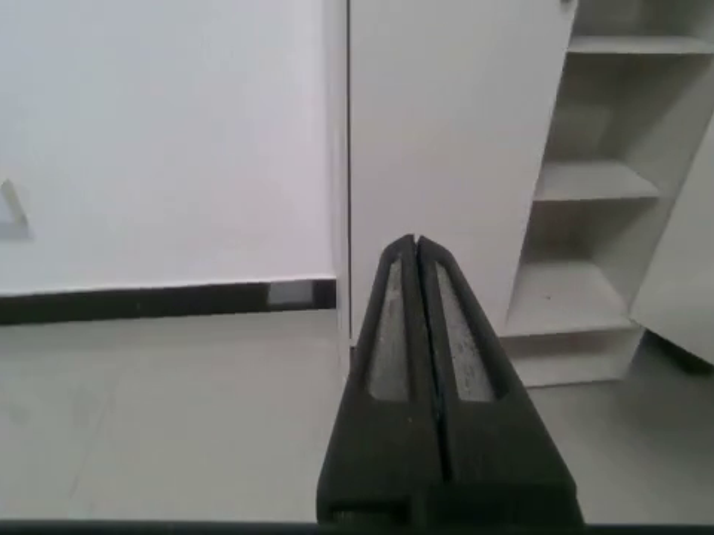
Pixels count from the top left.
The cabinet near 452,149 — depth (centimetres)? Digits only. -> 52.3
From where the camera stands, is the point at 643,130 or the point at 61,329 closer? -> point at 643,130
Which is at less depth: the point at 29,168 or the point at 442,152? -> point at 442,152
